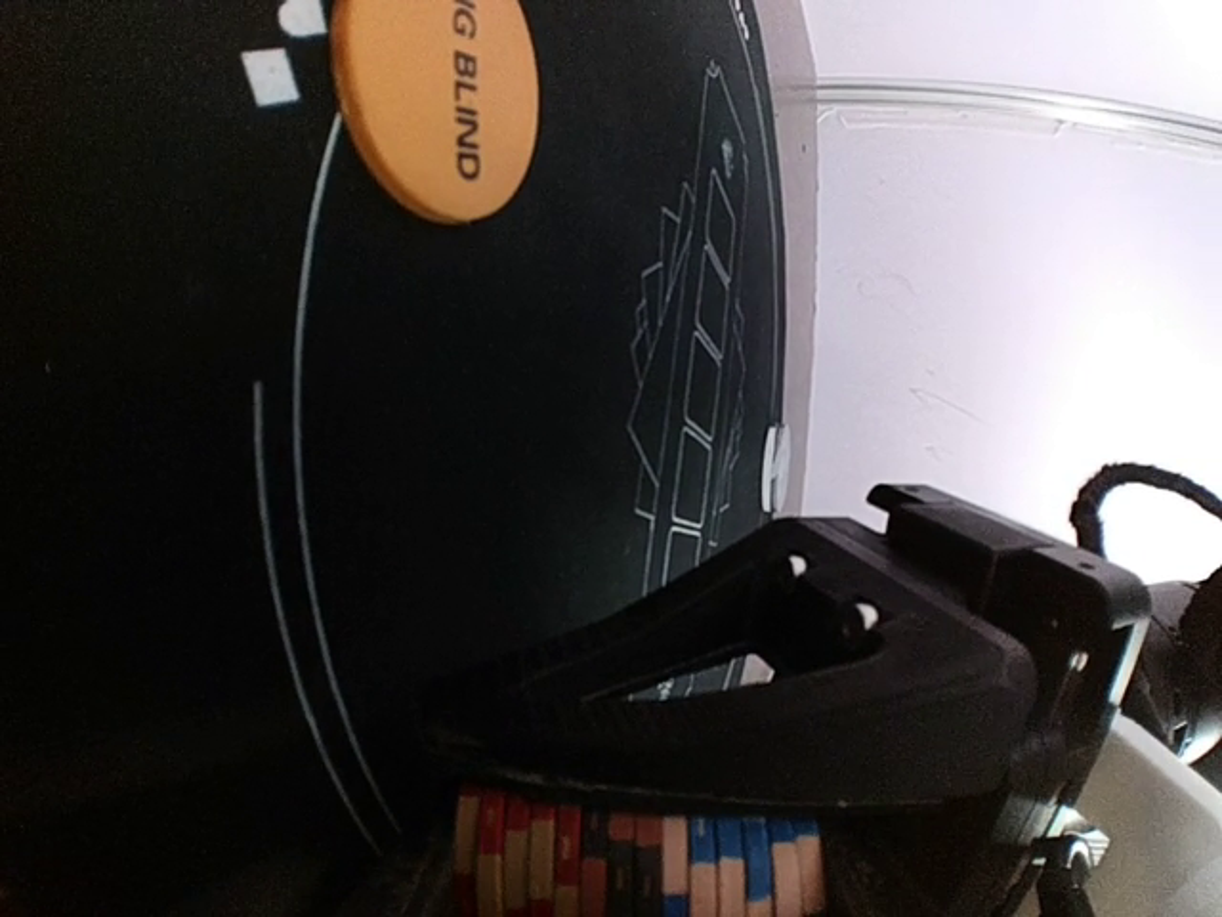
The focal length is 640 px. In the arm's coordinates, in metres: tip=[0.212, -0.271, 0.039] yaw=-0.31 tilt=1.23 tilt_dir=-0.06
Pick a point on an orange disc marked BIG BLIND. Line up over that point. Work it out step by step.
Orange disc marked BIG BLIND: pixel (434, 75)
Spot straight below the gripper: (635, 805)
Gap right in the image ≈ -0.006 m
Gap up in the image ≈ 0.110 m
Image right, in the arm's axes = (cos(yaw), sin(yaw)) = (cos(-0.31), sin(-0.31)) = (0.952, -0.305)
Image up, in the arm's axes = (-sin(yaw), cos(yaw)) = (0.305, 0.952)
Move = gap right × image right + gap up × image up = -0.006 × (0.952, -0.305) + 0.110 × (0.305, 0.952) = (0.028, 0.107) m
Goal = tip + move = (0.212, -0.271) + (0.028, 0.107) = (0.240, -0.164) m
Length of the move = √(0.028² + 0.107²) = 0.111 m
Already lined up (within 0.02 m)? 0.111 ≥ 0.02, so no
